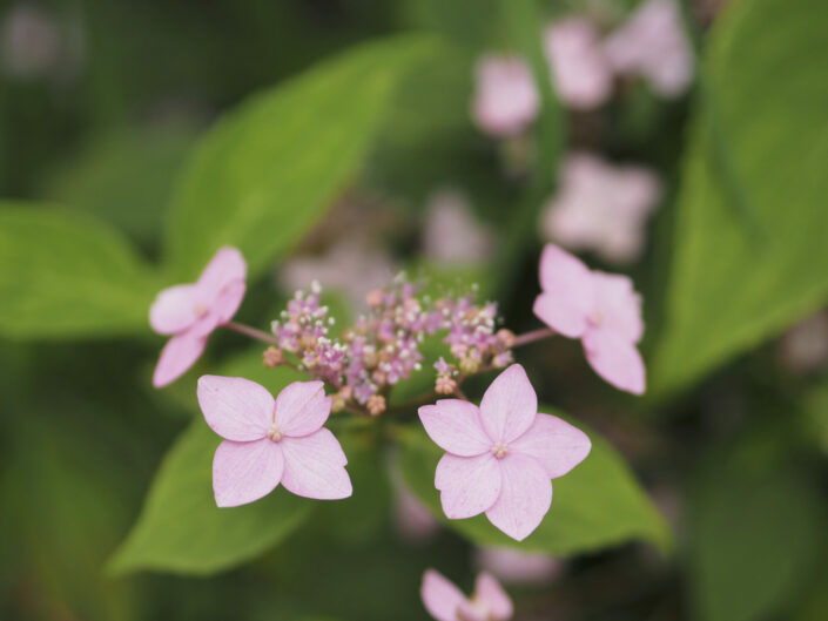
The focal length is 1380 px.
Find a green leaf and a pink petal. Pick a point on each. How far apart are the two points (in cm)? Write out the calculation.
Green leaf: pixel (284, 157), depth ≈ 29.3 cm
Pink petal: pixel (564, 292), depth ≈ 23.6 cm
Gap in the image plane ≈ 6.1 cm
Depth gap = 29.3 − 23.6 = 5.7 cm
Distance = √(gap in the image plane² + depth gap²) = √(6.1² + 5.7²) = 8.3 cm
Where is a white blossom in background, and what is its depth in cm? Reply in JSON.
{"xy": [342, 269], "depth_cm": 35.8}
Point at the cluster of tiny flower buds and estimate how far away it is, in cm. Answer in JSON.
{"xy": [389, 343], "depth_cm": 22.7}
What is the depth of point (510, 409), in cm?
21.1
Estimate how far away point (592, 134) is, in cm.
36.2
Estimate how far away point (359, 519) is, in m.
0.28
